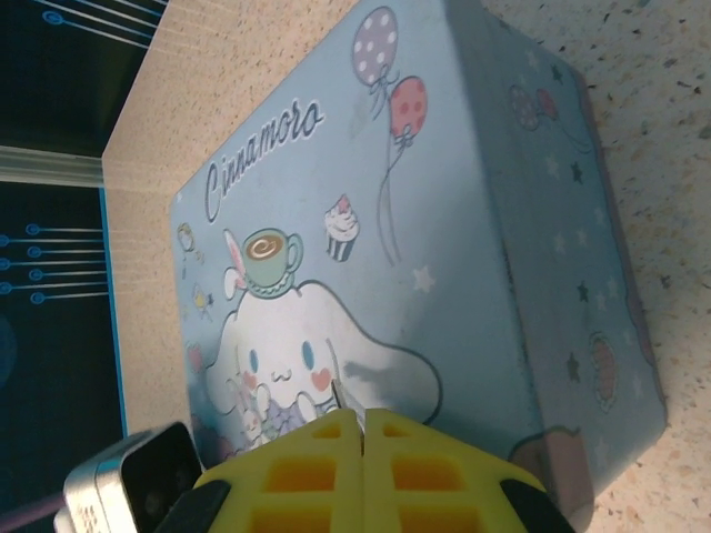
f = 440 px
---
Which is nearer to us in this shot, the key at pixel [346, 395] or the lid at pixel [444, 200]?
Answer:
The lid
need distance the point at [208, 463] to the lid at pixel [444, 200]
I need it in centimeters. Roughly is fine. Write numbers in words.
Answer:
Fourteen centimetres
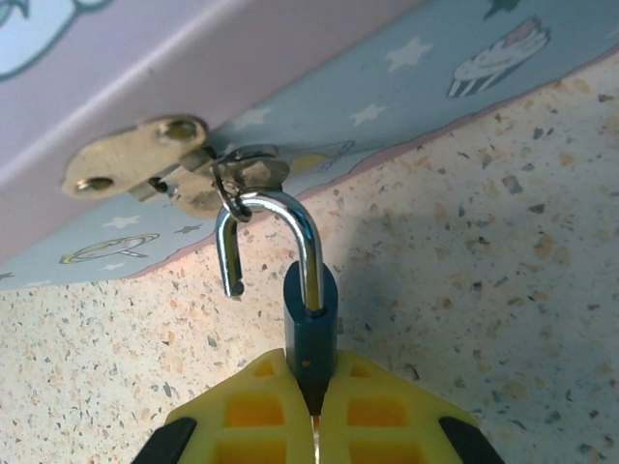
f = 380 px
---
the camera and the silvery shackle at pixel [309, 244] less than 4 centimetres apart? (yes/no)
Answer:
No
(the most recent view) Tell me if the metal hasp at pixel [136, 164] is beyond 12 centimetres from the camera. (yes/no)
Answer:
No
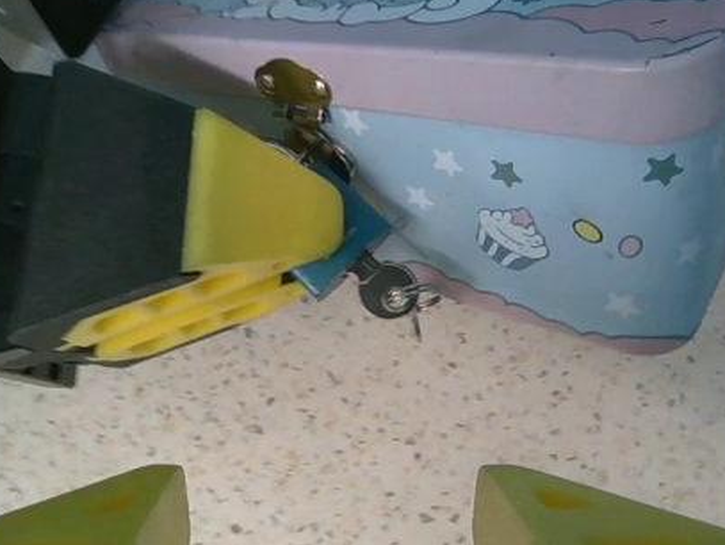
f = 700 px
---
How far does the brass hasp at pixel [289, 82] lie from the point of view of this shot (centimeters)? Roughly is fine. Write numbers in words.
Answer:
Sixteen centimetres
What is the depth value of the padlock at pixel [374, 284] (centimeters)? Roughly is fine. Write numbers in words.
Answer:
Sixteen centimetres
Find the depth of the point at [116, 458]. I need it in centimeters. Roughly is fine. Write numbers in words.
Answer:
Twenty-eight centimetres
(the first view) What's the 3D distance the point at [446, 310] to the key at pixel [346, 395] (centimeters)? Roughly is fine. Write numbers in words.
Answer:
Four centimetres
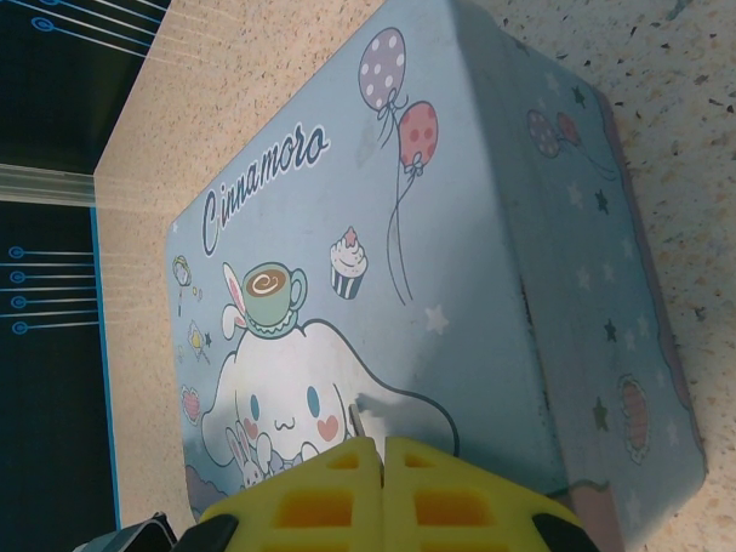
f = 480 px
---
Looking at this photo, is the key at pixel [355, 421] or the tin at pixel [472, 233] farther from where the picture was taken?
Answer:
The key
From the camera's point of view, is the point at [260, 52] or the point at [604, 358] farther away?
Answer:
The point at [260, 52]
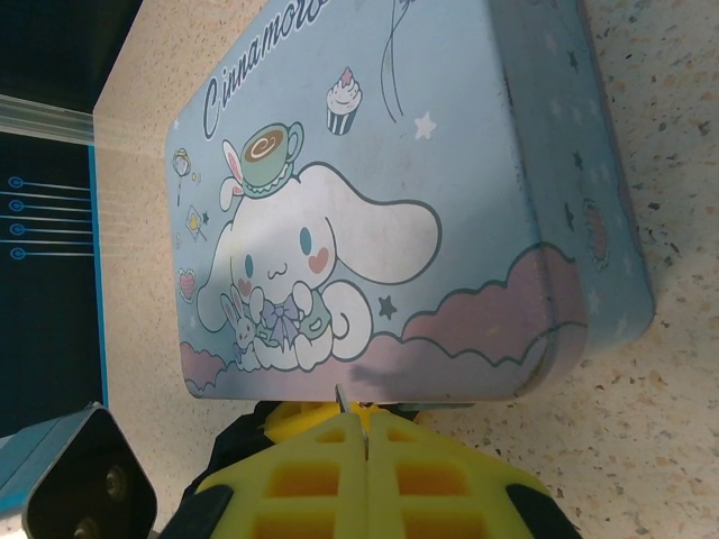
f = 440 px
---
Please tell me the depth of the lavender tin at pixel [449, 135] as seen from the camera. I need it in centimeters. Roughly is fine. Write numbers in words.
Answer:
Nine centimetres
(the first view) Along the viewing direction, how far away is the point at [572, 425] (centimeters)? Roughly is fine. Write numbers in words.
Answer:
Nine centimetres
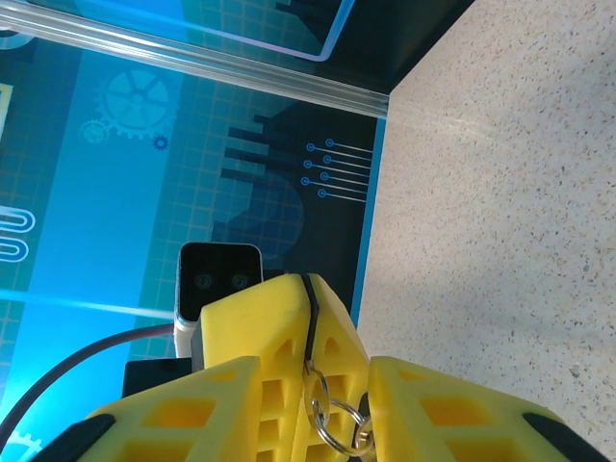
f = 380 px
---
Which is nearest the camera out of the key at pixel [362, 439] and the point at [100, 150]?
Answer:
The key at pixel [362, 439]
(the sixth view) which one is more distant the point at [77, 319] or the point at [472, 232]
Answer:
The point at [77, 319]
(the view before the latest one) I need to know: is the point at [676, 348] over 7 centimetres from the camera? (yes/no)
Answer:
Yes
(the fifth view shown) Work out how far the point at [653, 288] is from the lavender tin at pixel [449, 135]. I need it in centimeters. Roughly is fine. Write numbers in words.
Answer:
Eight centimetres
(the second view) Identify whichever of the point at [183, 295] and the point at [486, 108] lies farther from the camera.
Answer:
The point at [183, 295]
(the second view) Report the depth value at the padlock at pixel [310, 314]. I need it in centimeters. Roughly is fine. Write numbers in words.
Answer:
Seven centimetres
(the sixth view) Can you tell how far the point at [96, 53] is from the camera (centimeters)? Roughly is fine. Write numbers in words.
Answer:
Seventy-two centimetres
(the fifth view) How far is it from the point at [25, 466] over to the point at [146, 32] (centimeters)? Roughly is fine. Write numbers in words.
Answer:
Fifty-one centimetres
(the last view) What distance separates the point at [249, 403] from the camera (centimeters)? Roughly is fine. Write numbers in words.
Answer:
Eight centimetres
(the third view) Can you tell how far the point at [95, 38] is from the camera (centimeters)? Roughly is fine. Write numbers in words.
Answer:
Nineteen centimetres
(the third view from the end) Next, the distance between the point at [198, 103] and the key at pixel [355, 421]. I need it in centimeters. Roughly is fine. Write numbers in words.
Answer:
Thirty-five centimetres
